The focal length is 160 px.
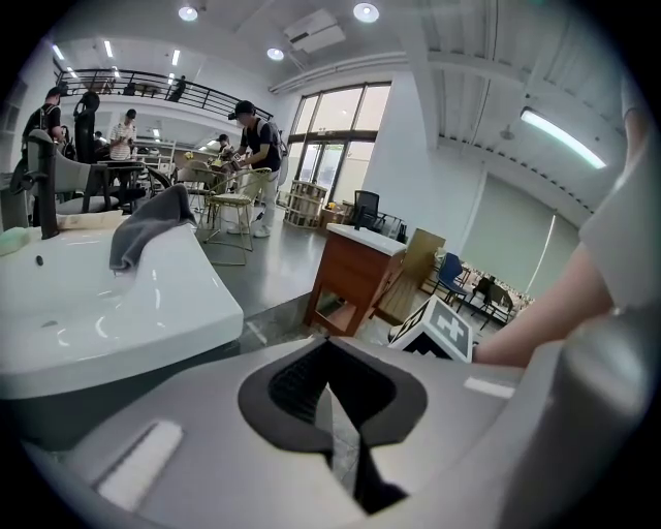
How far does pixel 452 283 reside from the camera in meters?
1.911

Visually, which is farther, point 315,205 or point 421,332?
point 315,205

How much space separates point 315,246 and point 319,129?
14.049 feet

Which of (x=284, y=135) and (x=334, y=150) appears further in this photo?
(x=284, y=135)

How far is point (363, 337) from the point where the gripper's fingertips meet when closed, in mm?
1328

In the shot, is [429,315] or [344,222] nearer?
[429,315]

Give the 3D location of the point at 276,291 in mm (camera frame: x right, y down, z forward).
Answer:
(-299, 198, 943)

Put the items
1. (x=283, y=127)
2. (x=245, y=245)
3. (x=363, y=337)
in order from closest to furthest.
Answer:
(x=363, y=337)
(x=245, y=245)
(x=283, y=127)

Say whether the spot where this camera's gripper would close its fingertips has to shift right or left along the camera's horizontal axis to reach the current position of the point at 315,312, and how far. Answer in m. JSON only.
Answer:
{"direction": "left", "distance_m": 0.068}

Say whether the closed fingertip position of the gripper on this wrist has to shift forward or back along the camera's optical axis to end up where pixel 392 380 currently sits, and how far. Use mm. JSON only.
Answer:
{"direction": "back", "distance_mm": 54}

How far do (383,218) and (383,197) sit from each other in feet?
2.463

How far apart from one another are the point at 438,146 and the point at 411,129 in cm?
66.6

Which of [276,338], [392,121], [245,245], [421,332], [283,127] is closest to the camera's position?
[421,332]

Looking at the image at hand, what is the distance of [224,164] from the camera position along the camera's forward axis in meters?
1.148

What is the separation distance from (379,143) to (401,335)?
3.967m

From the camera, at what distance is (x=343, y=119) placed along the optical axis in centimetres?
349.5

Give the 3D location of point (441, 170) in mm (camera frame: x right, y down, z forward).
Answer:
(2220, -1692, 2291)

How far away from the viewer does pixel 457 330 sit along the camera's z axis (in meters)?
0.119

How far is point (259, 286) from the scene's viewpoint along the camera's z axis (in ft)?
3.091

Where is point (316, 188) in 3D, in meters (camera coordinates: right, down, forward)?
(-0.147, -1.420, 2.912)

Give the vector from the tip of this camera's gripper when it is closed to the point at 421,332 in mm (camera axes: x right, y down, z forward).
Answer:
(76, 8, 3)

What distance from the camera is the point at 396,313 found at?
1467mm

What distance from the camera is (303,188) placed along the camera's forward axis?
2823 mm

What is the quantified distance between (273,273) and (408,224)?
2800 mm

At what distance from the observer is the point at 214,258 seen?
1.060 meters

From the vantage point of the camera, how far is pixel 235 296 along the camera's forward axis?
0.790 m

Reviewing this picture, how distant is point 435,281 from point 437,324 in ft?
10.542
